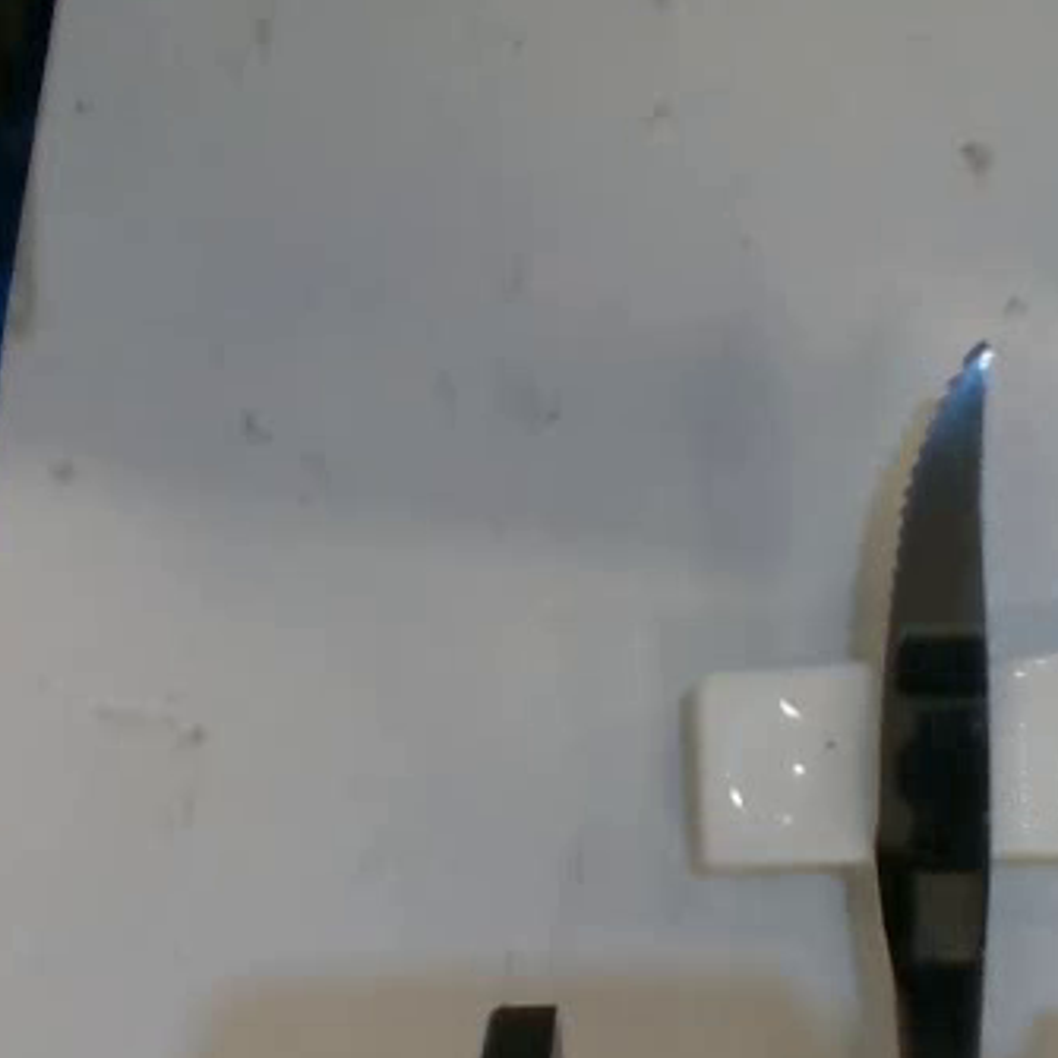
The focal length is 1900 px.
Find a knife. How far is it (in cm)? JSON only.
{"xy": [933, 841], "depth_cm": 28.7}
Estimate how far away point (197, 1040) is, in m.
0.322
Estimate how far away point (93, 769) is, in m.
0.329
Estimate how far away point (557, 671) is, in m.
0.319
